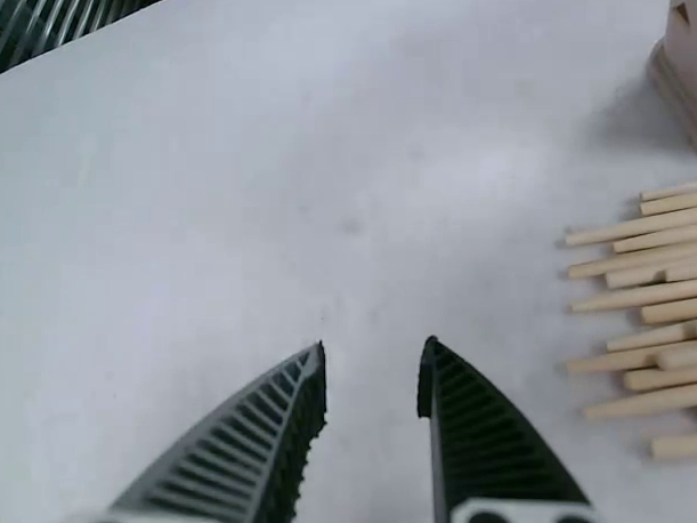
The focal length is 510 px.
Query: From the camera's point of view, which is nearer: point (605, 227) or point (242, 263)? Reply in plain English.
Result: Point (605, 227) is in front.
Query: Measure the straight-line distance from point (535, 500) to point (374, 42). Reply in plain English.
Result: Straight line: 25.2 centimetres.
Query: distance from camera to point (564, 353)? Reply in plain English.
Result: Around 16.3 centimetres.
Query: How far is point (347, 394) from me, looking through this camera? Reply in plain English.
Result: Roughly 18.2 centimetres from the viewpoint.
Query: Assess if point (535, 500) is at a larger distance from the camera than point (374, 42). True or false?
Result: false
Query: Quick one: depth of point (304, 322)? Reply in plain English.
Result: It's about 20.4 centimetres away.
